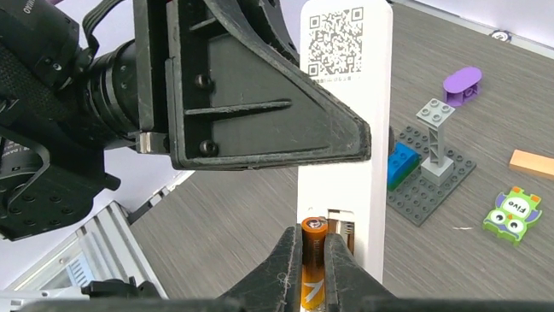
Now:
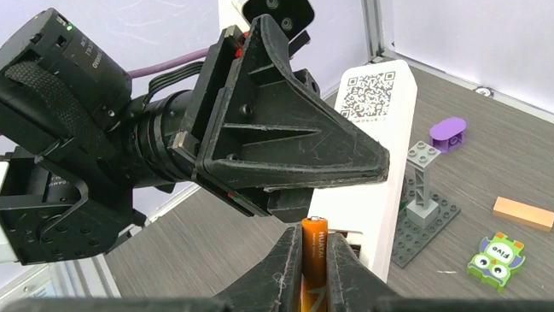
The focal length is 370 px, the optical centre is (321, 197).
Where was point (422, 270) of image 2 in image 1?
[438, 227]
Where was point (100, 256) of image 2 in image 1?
[125, 227]
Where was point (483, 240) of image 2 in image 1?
[499, 195]
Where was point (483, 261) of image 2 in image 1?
[499, 217]
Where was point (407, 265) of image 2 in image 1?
[423, 223]
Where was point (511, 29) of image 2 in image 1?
out of view
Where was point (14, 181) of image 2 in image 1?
moved
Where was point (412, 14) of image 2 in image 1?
out of view
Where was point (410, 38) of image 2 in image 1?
out of view
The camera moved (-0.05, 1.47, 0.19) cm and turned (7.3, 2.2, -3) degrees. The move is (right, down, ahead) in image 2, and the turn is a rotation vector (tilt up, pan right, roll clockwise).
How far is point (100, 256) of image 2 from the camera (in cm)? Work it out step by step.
In image 1: (125, 227)
Lens distortion: small
With the camera's turn undone = (125, 227) rotated by (-7.3, -2.2, 3) degrees = (100, 265)
Shift in y = 265 - 256 = 9 px, too small to triangulate
Estimated depth: about 63.9 cm
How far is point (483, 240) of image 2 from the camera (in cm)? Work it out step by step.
In image 1: (499, 195)
Lens distortion: small
With the camera's turn undone = (499, 195) rotated by (-7.3, -2.2, 3) degrees = (482, 251)
Shift in y = 251 - 240 = 11 px
Pixels from centre = 251 - 197 = 54 px
Depth = (focal length * move down - pixels from centre * move ahead) / shift = (370 * 1.47 - 54 * 0.19) / 11 = (543.9 - 10.26) / 11 = 533.64 / 11 = 48.5 cm
